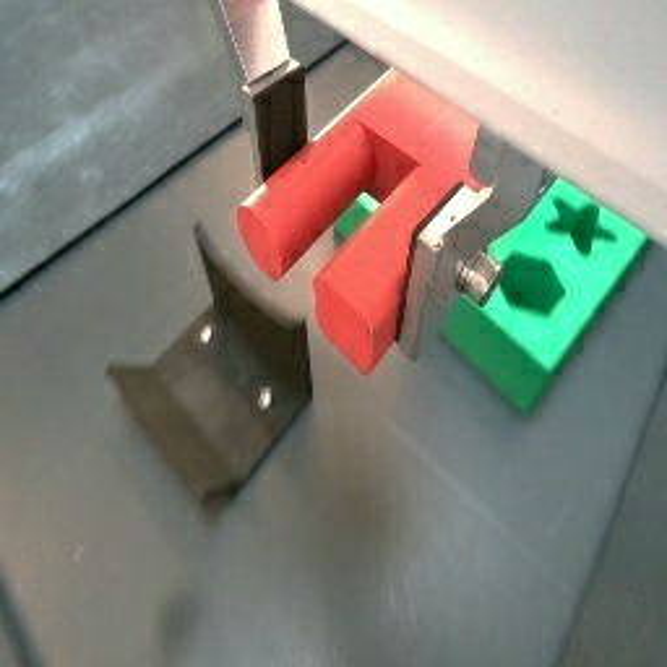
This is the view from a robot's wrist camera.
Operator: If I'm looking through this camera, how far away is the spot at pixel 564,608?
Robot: 25.4cm
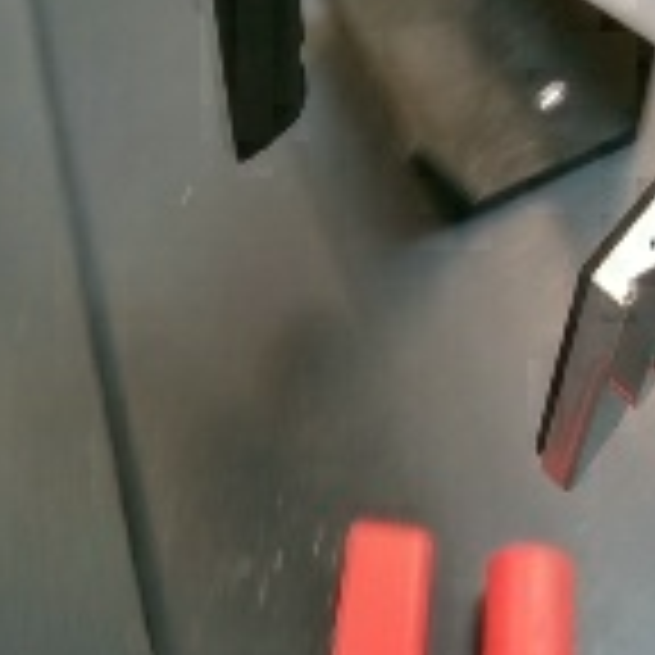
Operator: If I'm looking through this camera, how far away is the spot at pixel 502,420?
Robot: 23.4cm
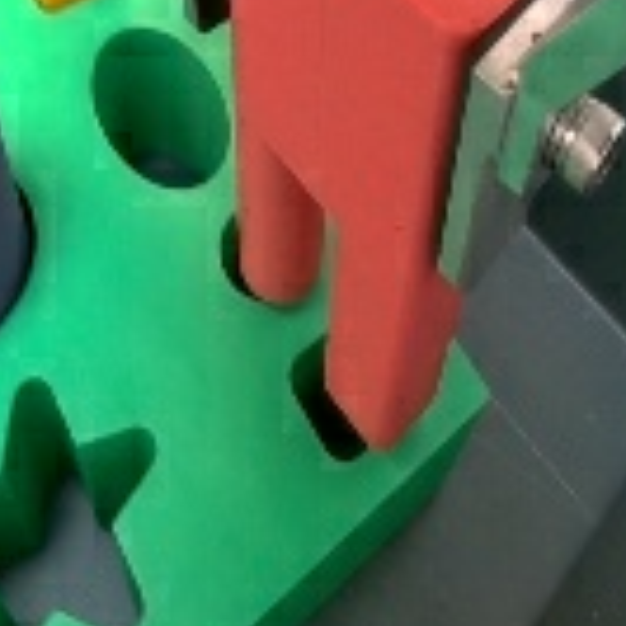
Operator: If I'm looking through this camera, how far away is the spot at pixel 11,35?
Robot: 23.5cm
